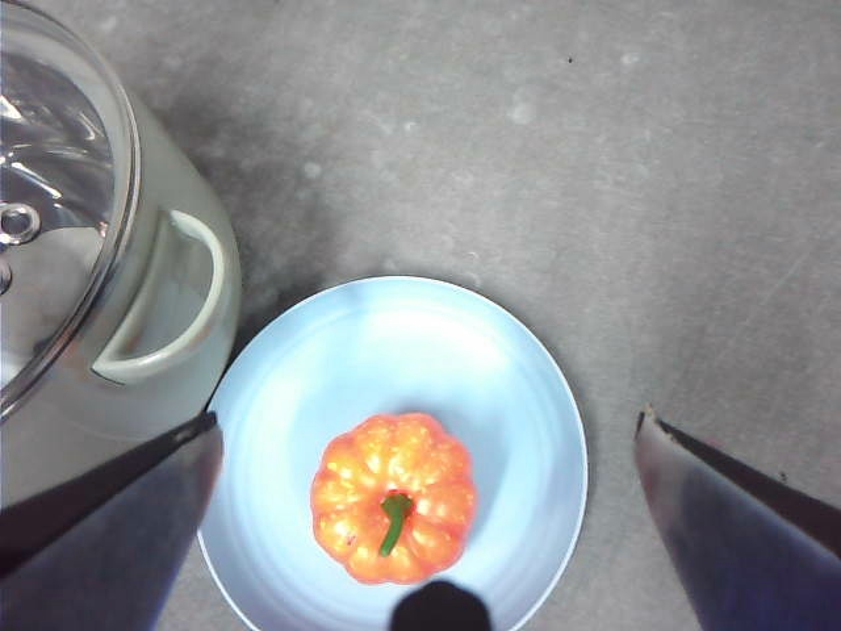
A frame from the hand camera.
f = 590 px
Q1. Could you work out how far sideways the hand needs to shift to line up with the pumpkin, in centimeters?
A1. Estimate: 1.6cm to the left.

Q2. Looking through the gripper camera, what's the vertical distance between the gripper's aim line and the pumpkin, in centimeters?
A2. A correction of 9.9cm down.

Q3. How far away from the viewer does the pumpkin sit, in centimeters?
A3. 26.4cm or so.

